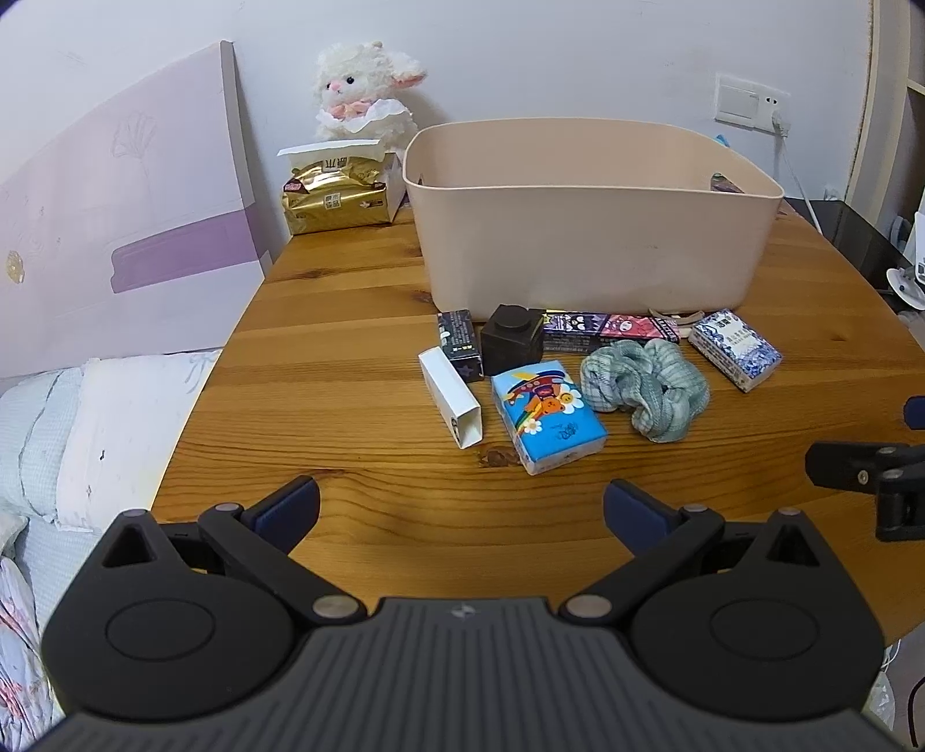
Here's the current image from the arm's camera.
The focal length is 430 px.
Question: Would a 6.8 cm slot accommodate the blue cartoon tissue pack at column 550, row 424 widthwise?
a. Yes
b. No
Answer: a. Yes

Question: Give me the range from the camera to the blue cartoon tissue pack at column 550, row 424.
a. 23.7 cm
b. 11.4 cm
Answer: a. 23.7 cm

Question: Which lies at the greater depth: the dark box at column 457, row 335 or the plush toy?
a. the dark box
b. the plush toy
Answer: b. the plush toy

